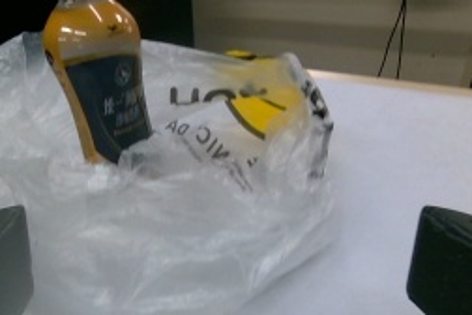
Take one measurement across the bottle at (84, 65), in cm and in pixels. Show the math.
Physical size: about 5.2 cm
Edges: (54, 69), (139, 59)
Apparent size = sqrt((139 - 54)^2 + (69 - 59)^2) = 86 px
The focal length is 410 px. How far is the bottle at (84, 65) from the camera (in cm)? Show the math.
Distance from the camera = focal length * physical size / apparent size = 410 * 5.2 / 86 = 24.8 cm
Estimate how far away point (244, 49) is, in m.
1.722
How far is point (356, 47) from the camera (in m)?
1.459
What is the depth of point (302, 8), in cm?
150.0
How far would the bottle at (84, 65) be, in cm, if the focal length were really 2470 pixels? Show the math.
Distance from the camera = focal length * physical size / apparent size = 2470 * 5.2 / 86 = 149.3 cm
